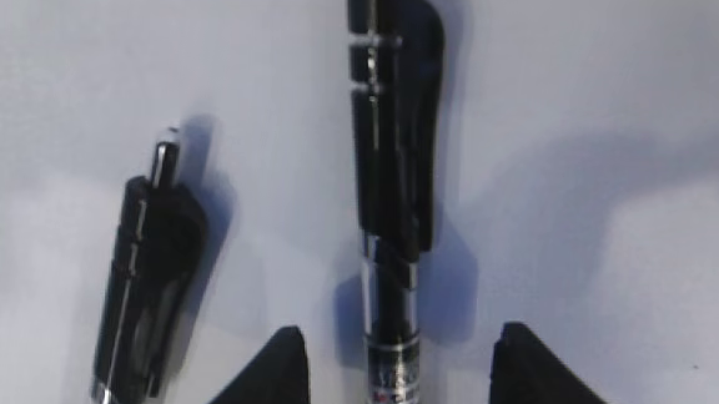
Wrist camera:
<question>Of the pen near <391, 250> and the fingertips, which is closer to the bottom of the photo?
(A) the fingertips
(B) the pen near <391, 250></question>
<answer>A</answer>
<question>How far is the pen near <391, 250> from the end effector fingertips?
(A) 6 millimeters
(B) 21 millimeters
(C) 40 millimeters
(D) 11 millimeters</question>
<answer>B</answer>
